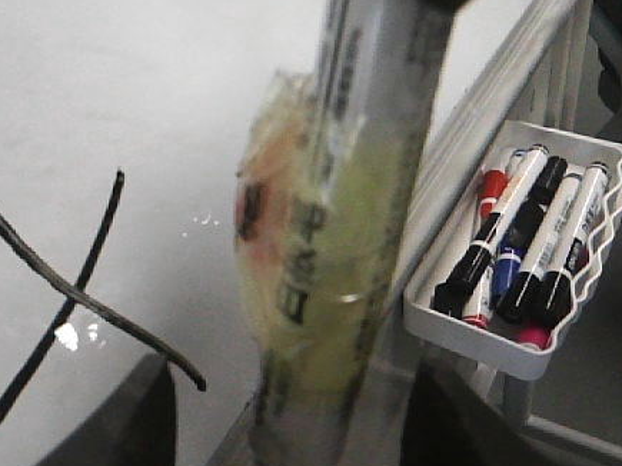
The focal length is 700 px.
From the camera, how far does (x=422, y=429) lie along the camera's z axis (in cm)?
10.2

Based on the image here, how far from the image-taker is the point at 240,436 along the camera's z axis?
0.187m

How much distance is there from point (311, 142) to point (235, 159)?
12.4 centimetres

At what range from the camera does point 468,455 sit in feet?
0.280

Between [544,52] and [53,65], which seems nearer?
[53,65]

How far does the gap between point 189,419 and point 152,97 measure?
0.293 feet

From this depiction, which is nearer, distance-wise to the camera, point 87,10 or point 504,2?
point 87,10

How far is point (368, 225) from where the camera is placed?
0.093 m

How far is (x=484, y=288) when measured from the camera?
1.387ft

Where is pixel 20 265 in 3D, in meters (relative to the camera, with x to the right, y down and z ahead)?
(-0.068, 0.008, 0.166)

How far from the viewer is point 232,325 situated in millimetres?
196

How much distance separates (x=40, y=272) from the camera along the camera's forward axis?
0.552ft

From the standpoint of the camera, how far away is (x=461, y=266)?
0.428 meters

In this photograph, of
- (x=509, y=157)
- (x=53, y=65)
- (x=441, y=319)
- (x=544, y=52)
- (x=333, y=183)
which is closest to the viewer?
(x=333, y=183)

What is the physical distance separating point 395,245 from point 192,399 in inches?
4.06

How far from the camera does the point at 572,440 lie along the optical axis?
1.051 m

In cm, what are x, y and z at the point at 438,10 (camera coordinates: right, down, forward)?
(1.4, -2.4, 7.6)

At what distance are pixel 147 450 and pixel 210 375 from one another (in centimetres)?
9.5

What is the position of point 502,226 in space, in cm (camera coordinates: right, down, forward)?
(12.1, -0.4, 44.9)

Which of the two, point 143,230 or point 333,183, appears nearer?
point 333,183

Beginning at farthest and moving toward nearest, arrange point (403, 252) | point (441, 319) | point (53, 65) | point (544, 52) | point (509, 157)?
point (509, 157), point (441, 319), point (544, 52), point (403, 252), point (53, 65)

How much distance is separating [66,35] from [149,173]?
4.3cm

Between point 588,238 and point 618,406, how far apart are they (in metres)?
0.804
